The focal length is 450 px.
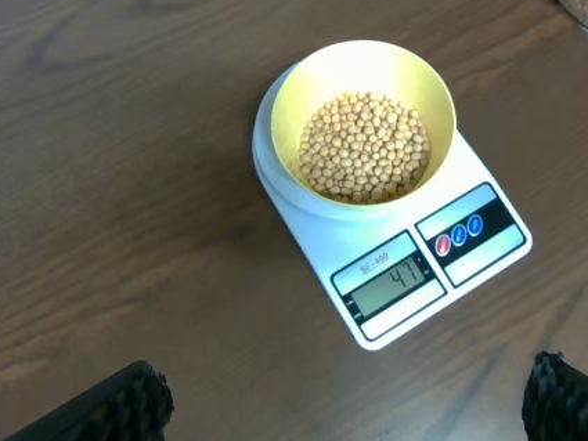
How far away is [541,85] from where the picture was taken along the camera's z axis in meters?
0.37

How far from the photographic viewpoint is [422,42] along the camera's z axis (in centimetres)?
39.5

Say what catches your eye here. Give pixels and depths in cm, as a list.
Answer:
- bowl (359, 60): 31.2 cm
- scale (318, 249): 32.7 cm
- beans (365, 149): 31.4 cm

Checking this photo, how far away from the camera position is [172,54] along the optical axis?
1.388 ft

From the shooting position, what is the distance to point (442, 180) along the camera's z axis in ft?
1.08

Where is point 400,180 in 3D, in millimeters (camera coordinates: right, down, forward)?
(74, -28, 304)

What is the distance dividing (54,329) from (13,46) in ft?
0.89

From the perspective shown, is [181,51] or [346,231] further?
[181,51]

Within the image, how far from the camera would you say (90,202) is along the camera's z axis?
1.270ft

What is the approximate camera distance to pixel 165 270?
36.1cm

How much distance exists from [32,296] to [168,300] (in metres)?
0.11

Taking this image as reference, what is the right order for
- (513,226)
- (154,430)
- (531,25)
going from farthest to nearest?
(531,25)
(513,226)
(154,430)

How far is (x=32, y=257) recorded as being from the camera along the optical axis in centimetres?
37.9

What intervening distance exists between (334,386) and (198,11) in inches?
13.94

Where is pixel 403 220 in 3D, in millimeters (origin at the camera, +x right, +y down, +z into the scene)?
(81, 0, 325)

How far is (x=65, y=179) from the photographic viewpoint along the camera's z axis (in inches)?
15.63

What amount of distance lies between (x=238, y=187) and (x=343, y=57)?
0.13m

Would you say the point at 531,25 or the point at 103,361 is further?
the point at 531,25
